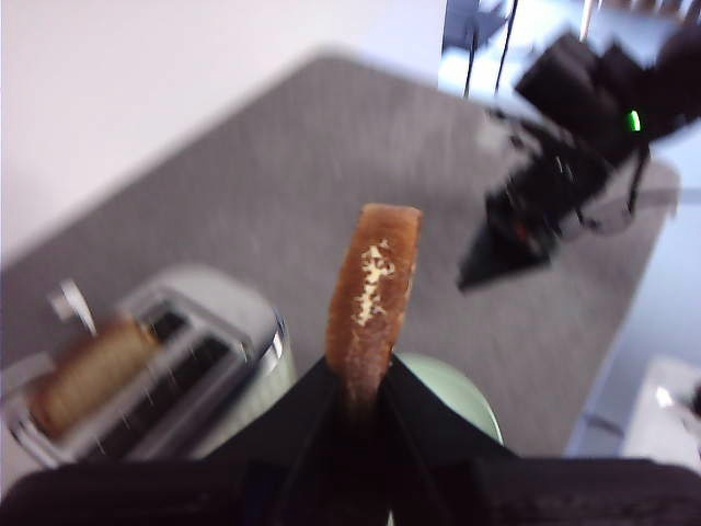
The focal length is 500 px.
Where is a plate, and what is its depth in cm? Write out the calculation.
Pixel: (464, 399)
Edge pixels: (419, 354), (502, 437)
Apparent size = √((502 − 419)² + (437 − 354)²) = 117 px
Physical size ≈ 13.7 cm
Distance from the camera = focal length × physical size / apparent size = 500 × 13.7 / 117 = 58.5 cm
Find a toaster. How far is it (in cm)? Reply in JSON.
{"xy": [164, 352], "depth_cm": 43.3}
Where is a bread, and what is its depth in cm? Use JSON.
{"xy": [378, 285], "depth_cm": 10.9}
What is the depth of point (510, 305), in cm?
68.0
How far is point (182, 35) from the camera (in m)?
0.837
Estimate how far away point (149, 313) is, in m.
0.456
